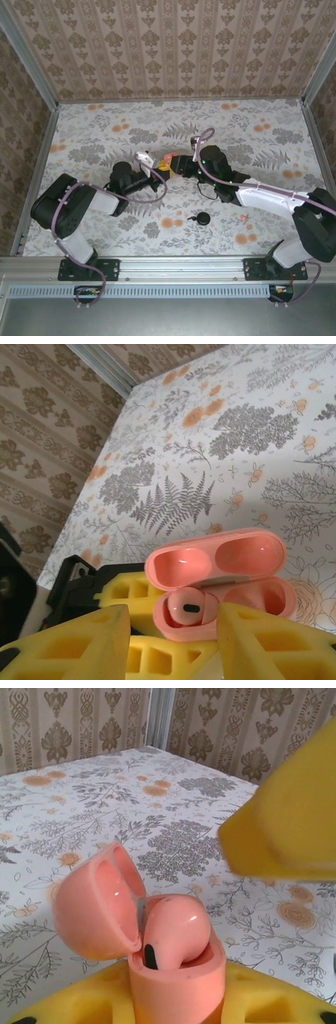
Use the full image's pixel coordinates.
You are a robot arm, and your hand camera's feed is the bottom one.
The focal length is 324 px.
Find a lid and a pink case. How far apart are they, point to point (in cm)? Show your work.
Lid: pixel (96, 901), depth ~ 5.9 cm
Pink case: pixel (173, 993), depth ~ 6.1 cm
Gap in the image plane ~ 2.2 cm
Depth gap = 6.1 - 5.9 = 0.2 cm
Straight-line distance = sqrt(gap in the image plane**2 + depth gap**2) = sqrt(2.2**2 + 0.2**2) = 2.2 cm
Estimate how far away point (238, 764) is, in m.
0.724
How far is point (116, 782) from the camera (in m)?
0.532
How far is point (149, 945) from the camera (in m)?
0.068
